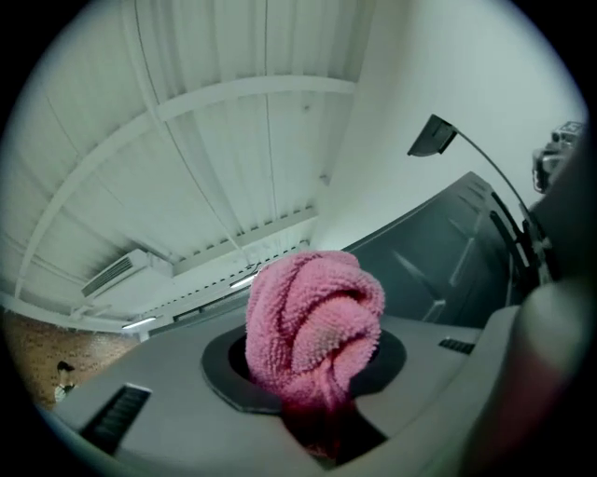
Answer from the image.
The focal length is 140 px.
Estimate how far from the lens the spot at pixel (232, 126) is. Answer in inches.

Looking through the camera, the spot at pixel (232, 126) is about 32.4in away.

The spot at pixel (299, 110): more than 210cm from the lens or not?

No.

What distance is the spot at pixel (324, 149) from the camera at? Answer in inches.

The camera is separated from the spot at pixel (324, 149) by 56.2in.

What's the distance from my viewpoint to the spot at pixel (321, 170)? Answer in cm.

In this image, the depth of the spot at pixel (321, 170) is roughly 169.6cm.

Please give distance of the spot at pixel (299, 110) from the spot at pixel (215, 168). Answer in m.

The straight-line distance between the spot at pixel (299, 110) and the spot at pixel (215, 168) is 0.865m.

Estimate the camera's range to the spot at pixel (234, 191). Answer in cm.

In this image, the depth of the spot at pixel (234, 191) is roughly 131.9cm.

